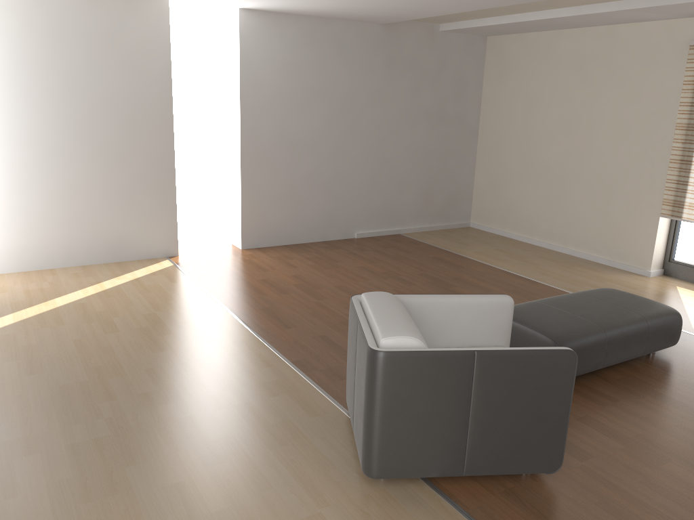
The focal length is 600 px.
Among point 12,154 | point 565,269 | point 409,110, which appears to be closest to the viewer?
point 12,154

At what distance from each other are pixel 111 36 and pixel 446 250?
4.12m

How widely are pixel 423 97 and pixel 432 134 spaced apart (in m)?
0.48

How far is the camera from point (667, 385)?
148 inches

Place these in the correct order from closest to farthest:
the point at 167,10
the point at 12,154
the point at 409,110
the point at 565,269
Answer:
the point at 12,154, the point at 167,10, the point at 565,269, the point at 409,110

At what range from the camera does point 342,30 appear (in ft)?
22.0

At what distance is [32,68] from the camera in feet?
17.2

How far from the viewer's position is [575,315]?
3.92 metres

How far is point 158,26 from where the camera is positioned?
5701 mm

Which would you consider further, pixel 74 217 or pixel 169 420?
pixel 74 217

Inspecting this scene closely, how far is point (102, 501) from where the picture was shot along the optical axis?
251 cm

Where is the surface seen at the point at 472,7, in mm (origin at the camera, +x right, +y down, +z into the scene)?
(1136, -2301, 5462)

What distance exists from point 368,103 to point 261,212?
182cm

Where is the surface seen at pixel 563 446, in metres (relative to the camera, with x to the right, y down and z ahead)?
(0.97, 0.84, 2.70)

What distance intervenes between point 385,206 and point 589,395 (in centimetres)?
437

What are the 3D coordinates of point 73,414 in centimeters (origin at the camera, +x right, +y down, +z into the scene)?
(-144, 82, 317)

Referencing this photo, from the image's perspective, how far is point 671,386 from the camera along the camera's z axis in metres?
3.75

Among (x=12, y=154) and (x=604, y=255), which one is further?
(x=604, y=255)

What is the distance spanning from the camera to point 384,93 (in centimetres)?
718

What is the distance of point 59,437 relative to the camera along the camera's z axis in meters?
2.96

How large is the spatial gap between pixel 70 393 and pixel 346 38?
4918 millimetres

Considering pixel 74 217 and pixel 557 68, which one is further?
pixel 557 68

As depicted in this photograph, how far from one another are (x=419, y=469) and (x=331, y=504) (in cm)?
42
